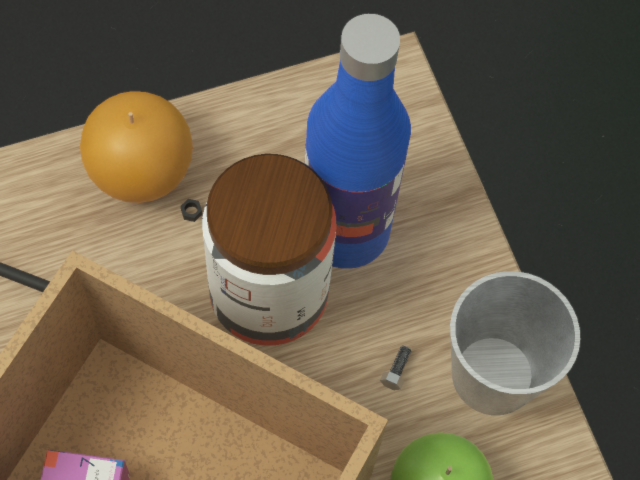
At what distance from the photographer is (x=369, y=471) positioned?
0.775m

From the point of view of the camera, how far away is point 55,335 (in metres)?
0.757

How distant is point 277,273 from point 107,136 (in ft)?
0.545

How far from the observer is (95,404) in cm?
82.3

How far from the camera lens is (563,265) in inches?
69.97

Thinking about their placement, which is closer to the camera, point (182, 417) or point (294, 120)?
point (182, 417)

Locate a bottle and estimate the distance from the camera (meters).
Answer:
(361, 140), 0.727 meters

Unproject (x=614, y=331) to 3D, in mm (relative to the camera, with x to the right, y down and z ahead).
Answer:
(389, 121, 1741)

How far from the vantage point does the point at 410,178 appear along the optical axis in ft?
2.952

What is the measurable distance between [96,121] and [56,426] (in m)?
0.193

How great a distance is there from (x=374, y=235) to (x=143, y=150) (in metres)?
0.155

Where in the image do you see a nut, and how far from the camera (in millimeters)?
(191, 204), 882 millimeters

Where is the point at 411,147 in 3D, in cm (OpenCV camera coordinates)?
(6.3, -6.4, 91.0)

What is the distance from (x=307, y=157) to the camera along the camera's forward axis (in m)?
0.774

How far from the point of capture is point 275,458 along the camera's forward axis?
81.4 centimetres

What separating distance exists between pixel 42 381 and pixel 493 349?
28.4cm

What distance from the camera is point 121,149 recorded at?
0.829m

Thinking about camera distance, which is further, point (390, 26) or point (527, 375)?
point (527, 375)

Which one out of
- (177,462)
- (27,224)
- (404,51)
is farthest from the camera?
(404,51)
